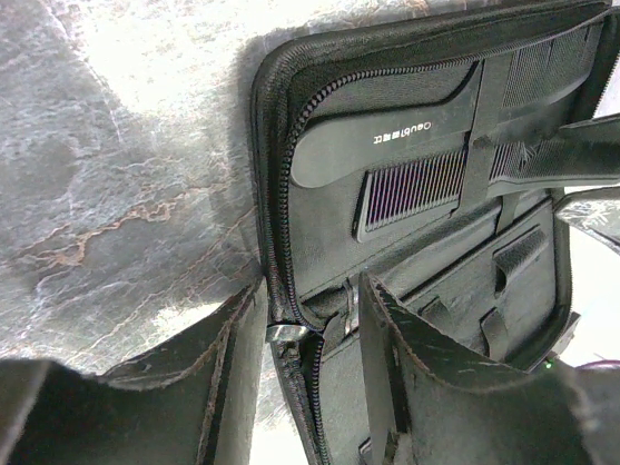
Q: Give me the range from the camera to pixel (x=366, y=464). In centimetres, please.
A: 20.9 cm, roughly.
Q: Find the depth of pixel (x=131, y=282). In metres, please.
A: That's 0.119 m.
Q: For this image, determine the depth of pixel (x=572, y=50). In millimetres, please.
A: Close to 204 mm.
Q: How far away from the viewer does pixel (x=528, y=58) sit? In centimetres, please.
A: The depth is 18.1 cm.
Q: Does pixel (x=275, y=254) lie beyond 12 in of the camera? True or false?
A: false
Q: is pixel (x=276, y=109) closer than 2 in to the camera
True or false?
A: false
